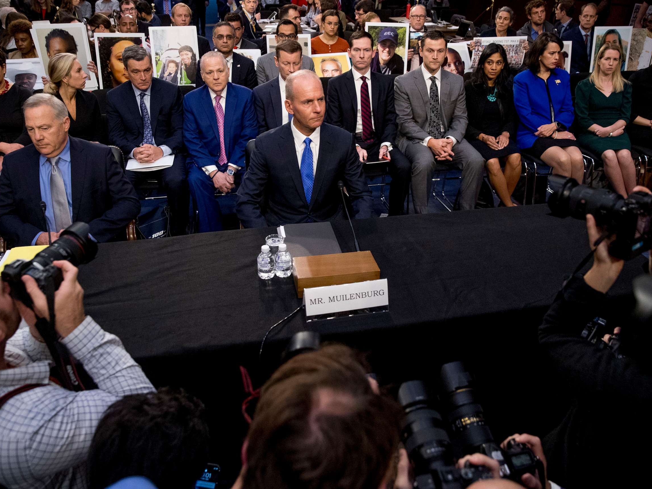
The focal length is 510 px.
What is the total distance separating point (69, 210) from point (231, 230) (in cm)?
100

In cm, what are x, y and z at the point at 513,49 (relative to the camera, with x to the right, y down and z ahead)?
(188, -196, 506)

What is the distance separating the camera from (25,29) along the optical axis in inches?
189

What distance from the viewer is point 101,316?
5.70ft

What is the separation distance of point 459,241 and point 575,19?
30.0 feet

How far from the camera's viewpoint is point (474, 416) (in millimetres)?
1215

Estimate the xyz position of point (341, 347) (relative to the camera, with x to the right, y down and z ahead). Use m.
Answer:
(0.03, 0.19, 0.91)

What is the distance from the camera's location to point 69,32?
15.6ft

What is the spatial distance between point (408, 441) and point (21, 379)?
0.89m

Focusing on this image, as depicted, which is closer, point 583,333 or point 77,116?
point 583,333

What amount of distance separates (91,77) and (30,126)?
2.73 m

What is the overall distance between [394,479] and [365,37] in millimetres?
3724

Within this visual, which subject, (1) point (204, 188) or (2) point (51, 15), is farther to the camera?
(2) point (51, 15)

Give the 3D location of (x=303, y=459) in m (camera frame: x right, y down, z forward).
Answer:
(-0.03, 0.30, 0.71)

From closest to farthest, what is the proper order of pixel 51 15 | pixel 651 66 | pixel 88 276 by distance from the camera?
pixel 88 276
pixel 651 66
pixel 51 15

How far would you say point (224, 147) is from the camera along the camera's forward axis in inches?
150

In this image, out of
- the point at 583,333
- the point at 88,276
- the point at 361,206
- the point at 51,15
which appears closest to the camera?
the point at 583,333

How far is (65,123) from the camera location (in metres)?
2.59

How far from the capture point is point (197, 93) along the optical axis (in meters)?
3.75

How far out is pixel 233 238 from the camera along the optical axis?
2.26 m

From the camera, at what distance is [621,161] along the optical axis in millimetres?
4012

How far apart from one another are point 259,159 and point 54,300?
173 centimetres

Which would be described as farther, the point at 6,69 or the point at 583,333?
the point at 6,69
